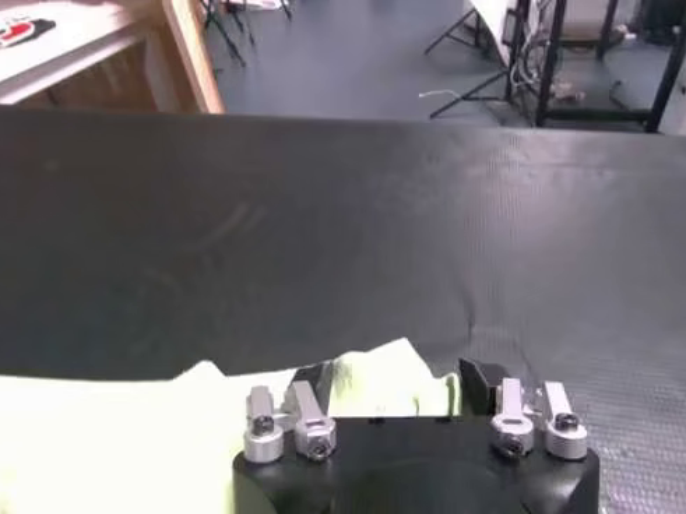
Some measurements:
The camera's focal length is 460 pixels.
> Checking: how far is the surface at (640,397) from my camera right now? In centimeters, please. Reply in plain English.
Seen from the camera, the surface at (640,397) lies at a depth of 21.5 centimeters.
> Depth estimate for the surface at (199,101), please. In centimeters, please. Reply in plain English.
The surface at (199,101) appears at a camera distance of 104.8 centimeters.
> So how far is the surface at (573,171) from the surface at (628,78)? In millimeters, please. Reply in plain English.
The distance of the surface at (573,171) from the surface at (628,78) is about 2679 millimeters.
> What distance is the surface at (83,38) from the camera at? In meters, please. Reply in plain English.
Relative to the camera, the surface at (83,38) sits at a depth of 0.889 meters.
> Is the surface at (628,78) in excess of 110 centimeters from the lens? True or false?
true
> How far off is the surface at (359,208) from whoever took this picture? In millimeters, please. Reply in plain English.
The surface at (359,208) is at a depth of 359 millimeters.
